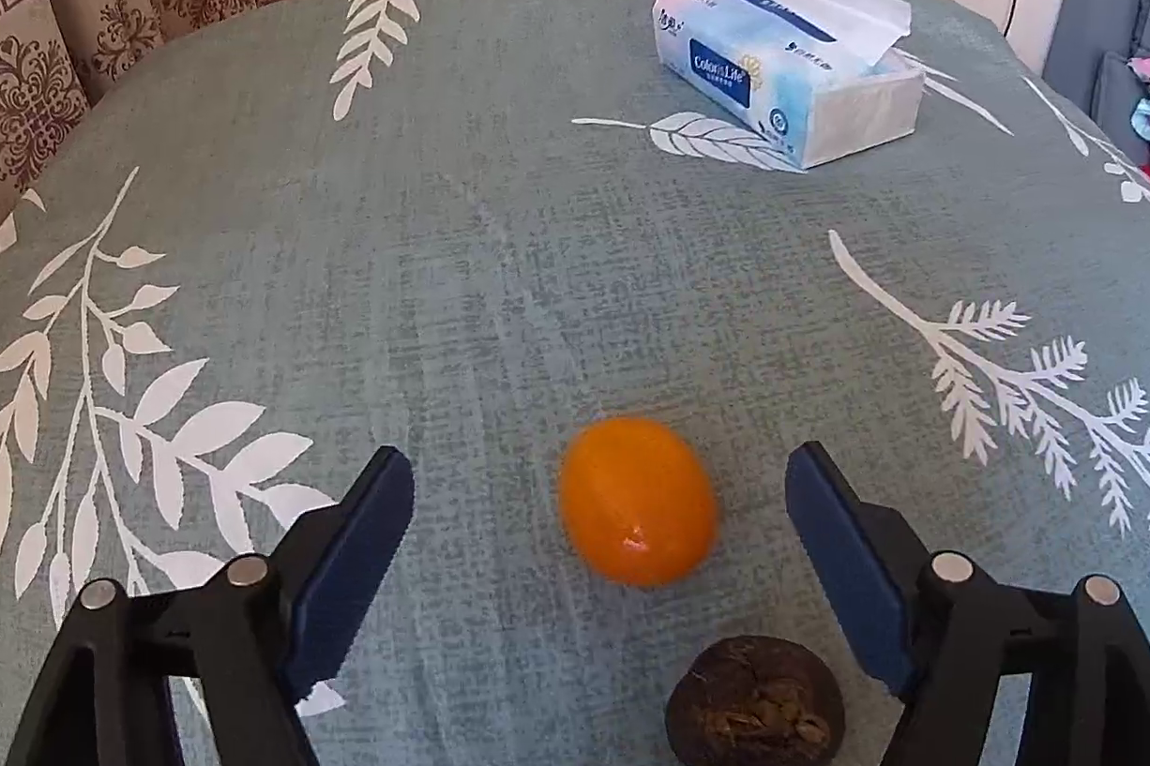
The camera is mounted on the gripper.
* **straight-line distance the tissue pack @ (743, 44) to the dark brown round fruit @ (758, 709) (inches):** 10.2
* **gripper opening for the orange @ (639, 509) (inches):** 1.4
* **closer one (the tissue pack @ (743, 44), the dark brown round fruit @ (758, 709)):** dark brown round fruit
